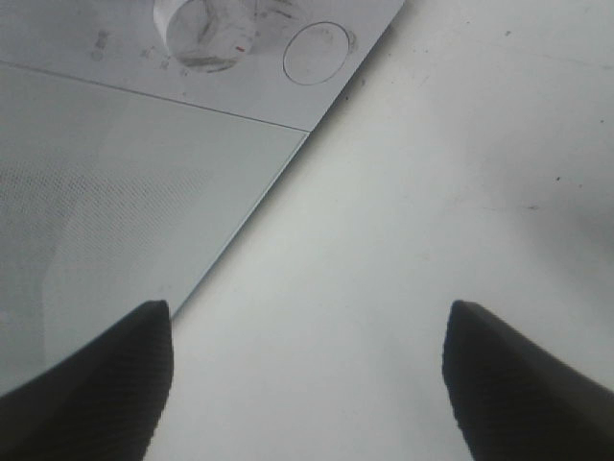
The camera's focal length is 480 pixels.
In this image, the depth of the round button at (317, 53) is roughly 24 centimetres.
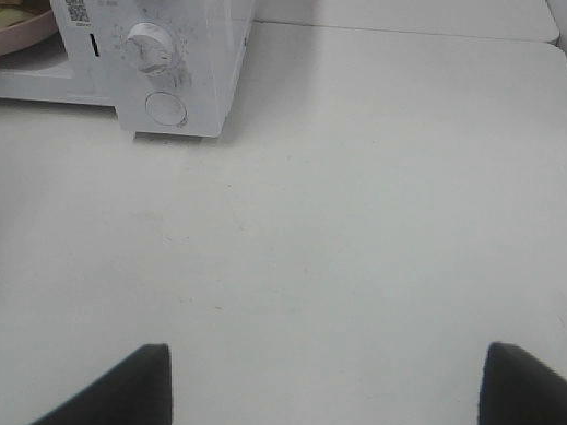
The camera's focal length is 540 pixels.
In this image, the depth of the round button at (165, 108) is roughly 49 centimetres.
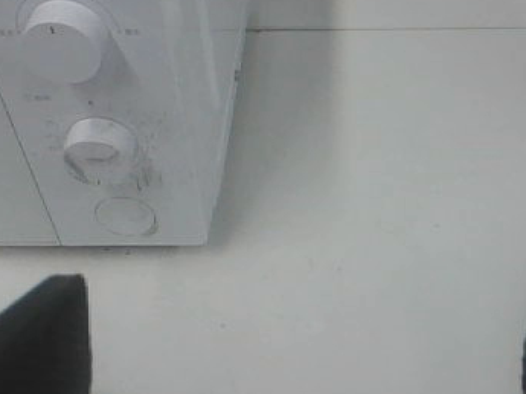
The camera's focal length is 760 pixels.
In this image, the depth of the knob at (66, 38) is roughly 34 centimetres.
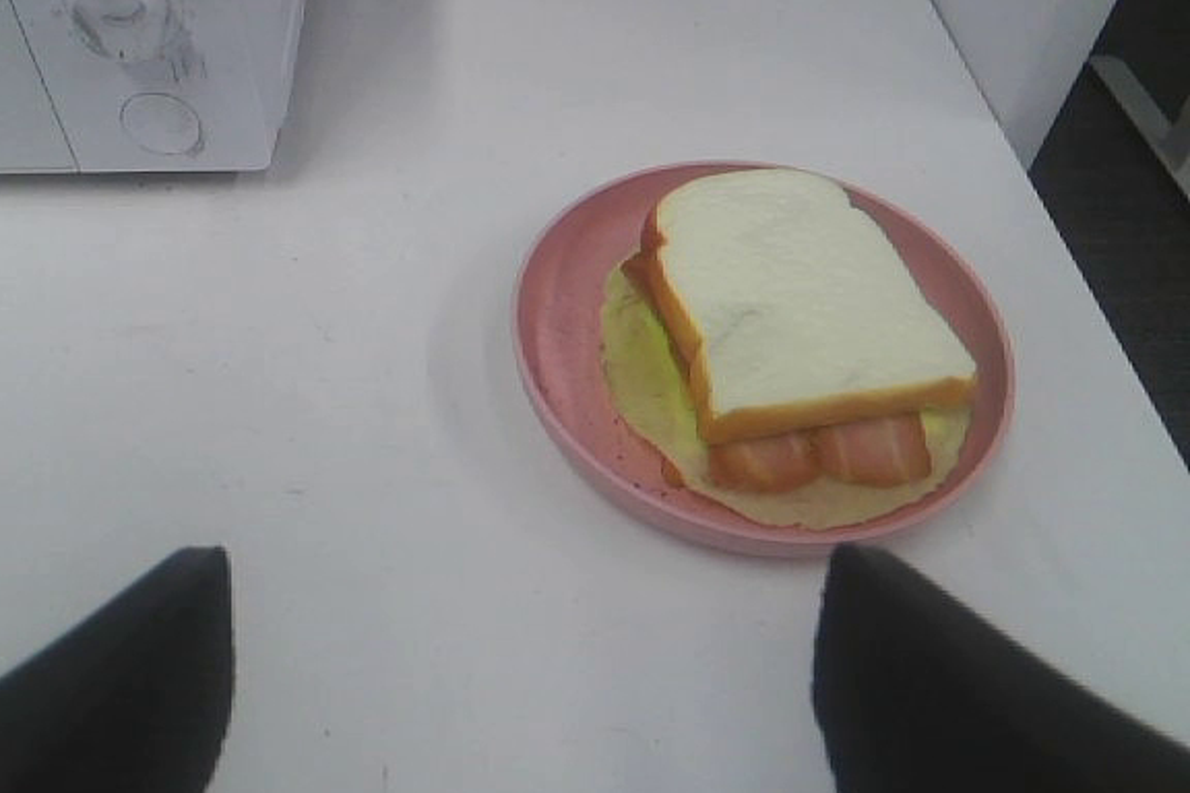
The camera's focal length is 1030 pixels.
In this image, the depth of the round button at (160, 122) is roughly 48 centimetres.
